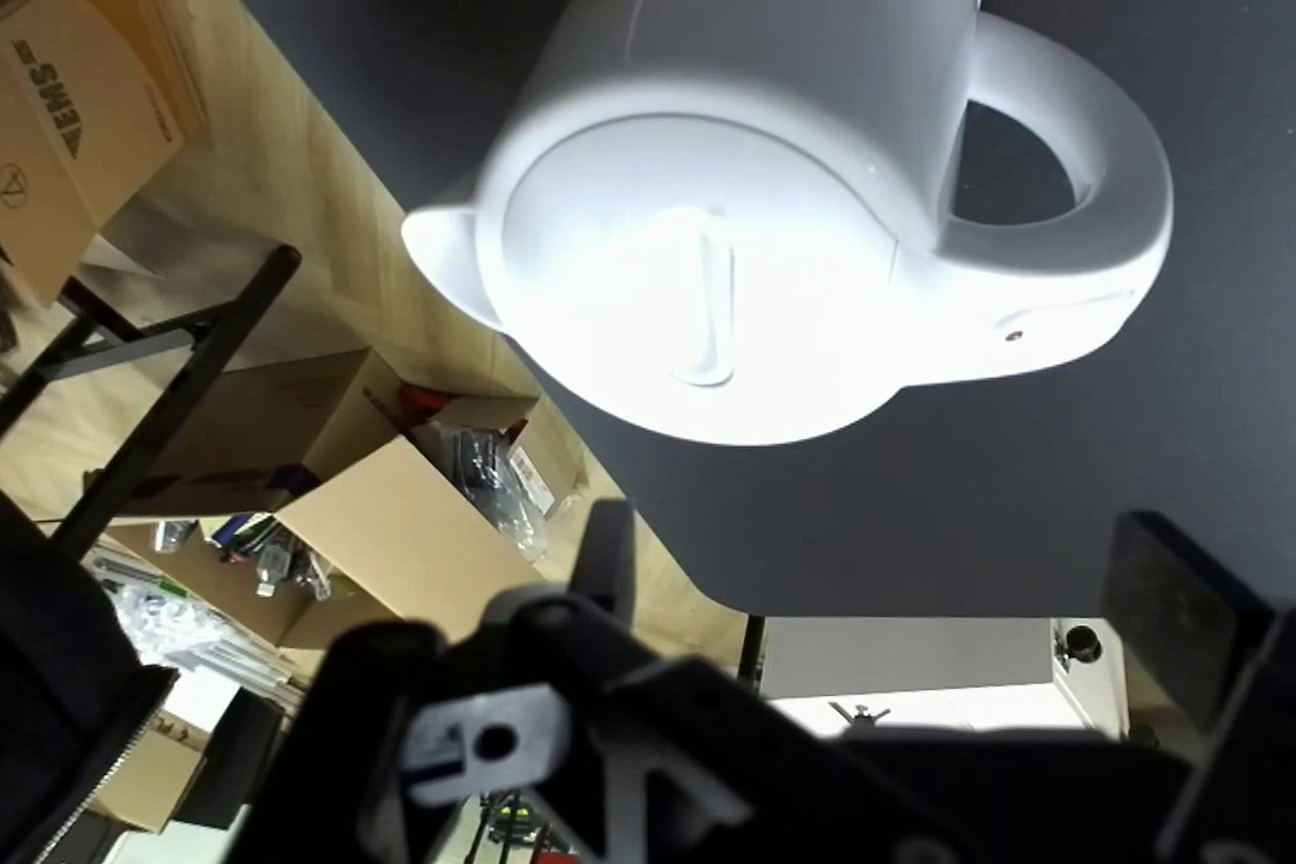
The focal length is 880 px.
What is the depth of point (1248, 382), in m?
0.44
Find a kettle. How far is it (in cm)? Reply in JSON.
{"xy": [697, 232], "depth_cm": 20.2}
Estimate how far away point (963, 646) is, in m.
1.50
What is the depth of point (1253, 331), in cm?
41.5
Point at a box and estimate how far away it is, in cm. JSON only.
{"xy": [67, 106], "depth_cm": 116.7}
